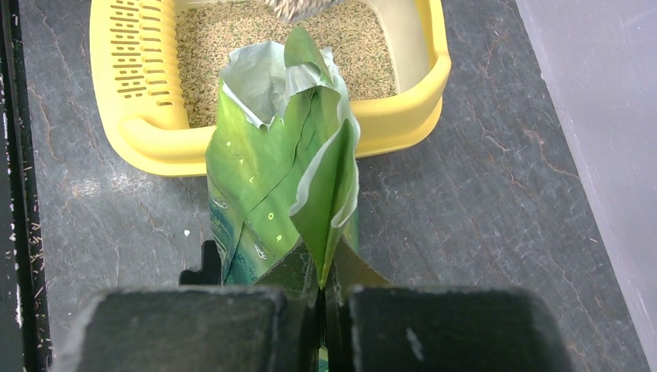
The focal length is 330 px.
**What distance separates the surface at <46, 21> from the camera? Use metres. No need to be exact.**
It's roughly 0.41 metres from the lens.

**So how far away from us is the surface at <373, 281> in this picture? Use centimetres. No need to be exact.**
I'd estimate 8 centimetres.

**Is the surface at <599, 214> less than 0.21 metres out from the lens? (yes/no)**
No

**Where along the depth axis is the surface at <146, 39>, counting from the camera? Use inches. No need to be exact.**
Close to 13 inches.

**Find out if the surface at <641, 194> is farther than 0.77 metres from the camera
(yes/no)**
No

